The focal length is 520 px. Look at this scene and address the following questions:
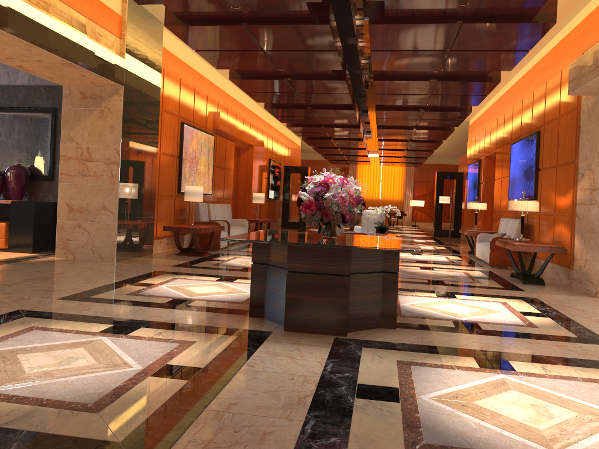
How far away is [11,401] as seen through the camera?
259cm

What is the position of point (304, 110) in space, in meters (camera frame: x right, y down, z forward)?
(0.12, -2.25, 12.43)

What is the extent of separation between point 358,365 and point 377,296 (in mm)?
1111

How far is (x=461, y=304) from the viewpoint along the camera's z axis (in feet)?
19.2

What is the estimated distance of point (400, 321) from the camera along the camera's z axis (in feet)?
15.9

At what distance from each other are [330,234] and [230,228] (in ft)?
24.4

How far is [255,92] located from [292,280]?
713 centimetres

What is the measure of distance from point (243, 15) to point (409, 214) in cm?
2580

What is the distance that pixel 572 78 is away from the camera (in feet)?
23.2

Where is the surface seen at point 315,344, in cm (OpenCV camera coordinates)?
(12, 106, 390)

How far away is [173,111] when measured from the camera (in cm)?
1012

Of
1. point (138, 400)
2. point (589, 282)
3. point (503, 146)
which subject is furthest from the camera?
point (503, 146)

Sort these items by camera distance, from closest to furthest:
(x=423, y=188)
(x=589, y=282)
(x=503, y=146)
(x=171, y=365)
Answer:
1. (x=171, y=365)
2. (x=589, y=282)
3. (x=503, y=146)
4. (x=423, y=188)

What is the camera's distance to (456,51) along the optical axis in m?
7.26

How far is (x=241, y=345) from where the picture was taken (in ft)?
12.4

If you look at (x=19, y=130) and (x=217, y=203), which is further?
(x=217, y=203)

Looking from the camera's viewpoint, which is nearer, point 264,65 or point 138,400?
point 138,400

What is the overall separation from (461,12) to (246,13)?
2.58 meters

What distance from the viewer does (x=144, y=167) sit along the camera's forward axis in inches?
351

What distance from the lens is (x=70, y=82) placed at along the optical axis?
7.96 meters

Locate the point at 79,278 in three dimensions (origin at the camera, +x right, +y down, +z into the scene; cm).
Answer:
(-270, 92, 637)

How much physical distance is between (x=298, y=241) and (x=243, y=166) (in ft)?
39.0

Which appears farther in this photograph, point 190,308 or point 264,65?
point 264,65
